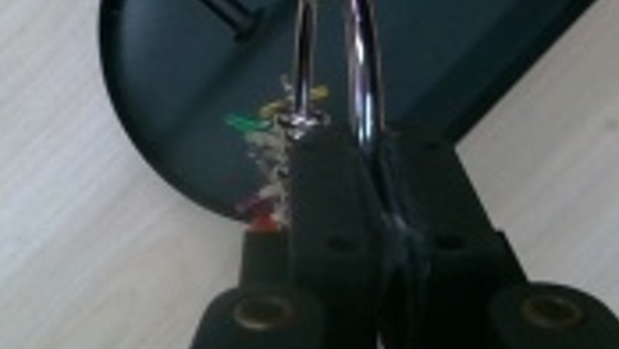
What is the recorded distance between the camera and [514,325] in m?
0.072

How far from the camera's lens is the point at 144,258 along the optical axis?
1.081ft

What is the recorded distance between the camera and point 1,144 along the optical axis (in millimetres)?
319

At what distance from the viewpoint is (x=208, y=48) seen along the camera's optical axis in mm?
322

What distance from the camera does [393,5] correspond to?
329 mm

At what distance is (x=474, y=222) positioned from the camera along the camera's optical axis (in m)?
0.087

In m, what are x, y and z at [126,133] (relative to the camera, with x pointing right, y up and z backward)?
(-0.072, 0.016, -0.303)

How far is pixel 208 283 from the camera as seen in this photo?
1.093 ft

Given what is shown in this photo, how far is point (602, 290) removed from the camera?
1.150 feet

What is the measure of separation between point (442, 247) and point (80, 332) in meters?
0.277

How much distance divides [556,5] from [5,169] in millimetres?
245

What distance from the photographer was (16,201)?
32.2 centimetres

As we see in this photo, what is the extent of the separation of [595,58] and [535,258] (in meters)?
0.092

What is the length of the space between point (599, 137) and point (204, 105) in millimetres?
174

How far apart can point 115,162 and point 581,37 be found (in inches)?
8.24

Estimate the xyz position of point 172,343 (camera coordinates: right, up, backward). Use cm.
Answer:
(-5.9, -7.2, -33.4)

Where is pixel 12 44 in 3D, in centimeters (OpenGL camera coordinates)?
(-12.4, 5.4, -31.6)
